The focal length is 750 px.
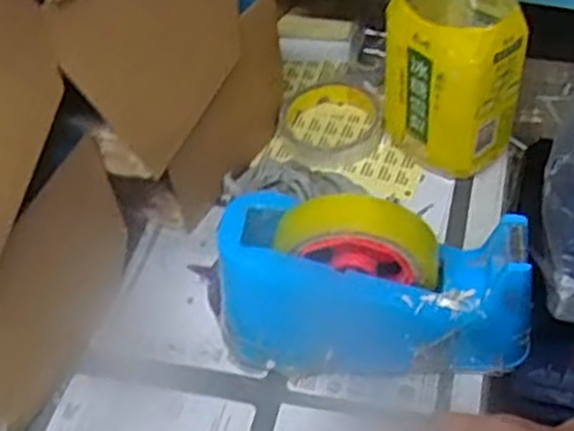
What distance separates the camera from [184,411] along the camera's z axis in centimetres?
50.2

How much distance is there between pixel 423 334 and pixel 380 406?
66 millimetres

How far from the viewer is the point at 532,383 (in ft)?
2.722

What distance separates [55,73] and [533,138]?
42.4 cm

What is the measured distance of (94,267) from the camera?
535 millimetres

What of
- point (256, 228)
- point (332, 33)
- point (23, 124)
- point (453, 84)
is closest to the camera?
point (23, 124)

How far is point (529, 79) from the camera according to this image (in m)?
0.671

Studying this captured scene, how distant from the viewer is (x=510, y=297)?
1.448ft

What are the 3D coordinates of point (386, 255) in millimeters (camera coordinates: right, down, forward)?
(60, 24, 449)

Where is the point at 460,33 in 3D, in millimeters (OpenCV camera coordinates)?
(118, -123, 504)

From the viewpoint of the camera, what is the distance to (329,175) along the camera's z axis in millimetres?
605

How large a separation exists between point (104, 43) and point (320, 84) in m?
0.249

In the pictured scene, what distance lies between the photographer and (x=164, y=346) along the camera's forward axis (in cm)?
53.8

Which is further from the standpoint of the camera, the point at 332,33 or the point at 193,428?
the point at 332,33

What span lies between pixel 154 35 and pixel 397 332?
255 millimetres

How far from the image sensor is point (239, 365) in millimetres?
515

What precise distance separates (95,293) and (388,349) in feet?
0.680

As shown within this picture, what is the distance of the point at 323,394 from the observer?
499mm

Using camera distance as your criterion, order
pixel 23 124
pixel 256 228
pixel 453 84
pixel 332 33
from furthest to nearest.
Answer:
1. pixel 332 33
2. pixel 453 84
3. pixel 256 228
4. pixel 23 124

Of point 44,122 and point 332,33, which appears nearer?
point 44,122

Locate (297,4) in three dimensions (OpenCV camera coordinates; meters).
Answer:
(0.011, -0.210, 0.758)

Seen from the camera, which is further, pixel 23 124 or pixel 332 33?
pixel 332 33

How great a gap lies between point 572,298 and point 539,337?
0.182m
